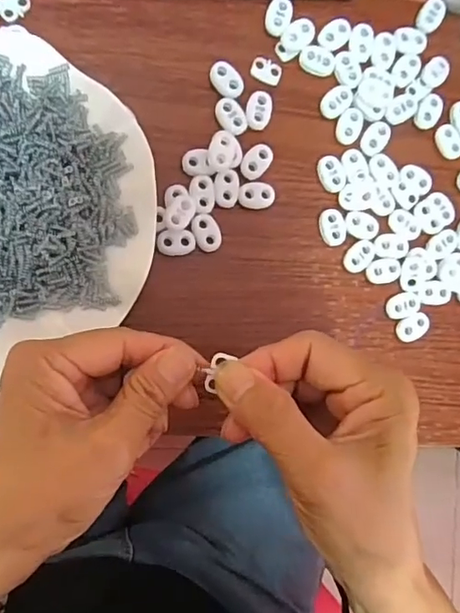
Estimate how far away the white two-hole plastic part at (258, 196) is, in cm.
31.7
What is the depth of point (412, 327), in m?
0.331
